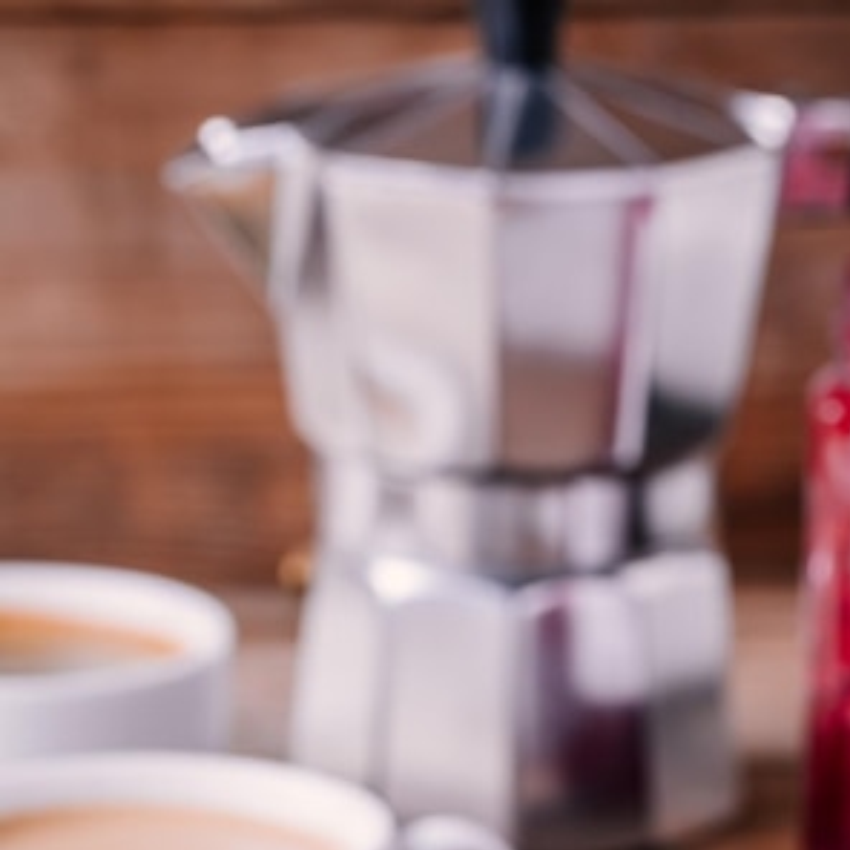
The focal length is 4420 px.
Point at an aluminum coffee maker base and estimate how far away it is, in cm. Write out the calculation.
Position in the image: (526, 699)
Opposite edges: (297, 676), (727, 716)
Size in pixels = √((727 − 297)² + (716 − 676)²) = 432 px
Real size ≈ 9.6 cm
Depth = focal length × real size / size in pixels = 4420 × 9.6 / 432 = 98.2 cm
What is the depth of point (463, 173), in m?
0.916
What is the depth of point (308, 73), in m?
1.192
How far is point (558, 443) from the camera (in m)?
0.953
